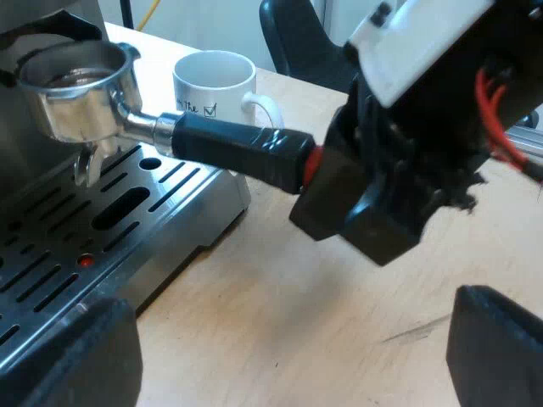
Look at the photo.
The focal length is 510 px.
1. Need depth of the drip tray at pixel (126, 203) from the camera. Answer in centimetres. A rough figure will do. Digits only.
41
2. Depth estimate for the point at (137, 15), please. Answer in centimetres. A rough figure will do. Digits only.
166
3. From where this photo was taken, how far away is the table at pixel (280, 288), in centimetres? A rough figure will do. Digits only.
42
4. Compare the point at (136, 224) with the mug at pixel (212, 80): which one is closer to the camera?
point at (136, 224)
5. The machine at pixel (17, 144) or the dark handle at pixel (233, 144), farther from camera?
machine
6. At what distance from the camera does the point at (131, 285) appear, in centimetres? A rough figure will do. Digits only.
36
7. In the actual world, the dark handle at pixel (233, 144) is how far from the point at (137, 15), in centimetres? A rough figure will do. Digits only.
159
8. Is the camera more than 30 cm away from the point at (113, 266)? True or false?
True.
